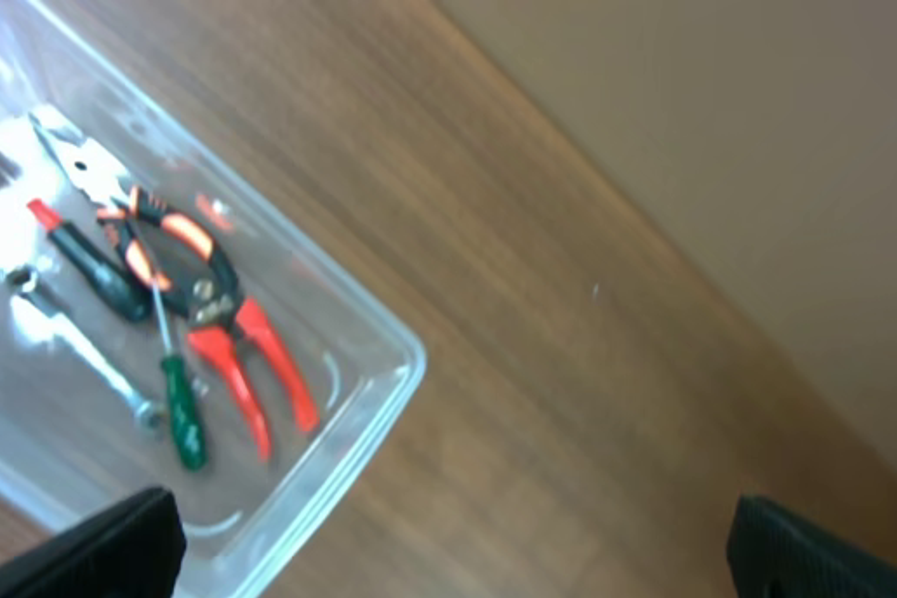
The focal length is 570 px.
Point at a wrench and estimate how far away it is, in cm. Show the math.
Pixel: (25, 280)
Opposite edges: (14, 270), (159, 424)
Apparent size = √((159 - 14)² + (424 - 270)²) = 212 px
Actual size ≈ 12.9 cm
Distance from the camera = focal length × actual size / apparent size = 570 × 12.9 / 212 = 34.7 cm
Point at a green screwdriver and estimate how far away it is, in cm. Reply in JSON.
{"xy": [186, 428], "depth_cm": 34.9}
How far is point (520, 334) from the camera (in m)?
0.48
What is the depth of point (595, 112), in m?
0.51
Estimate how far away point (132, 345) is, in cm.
36.3
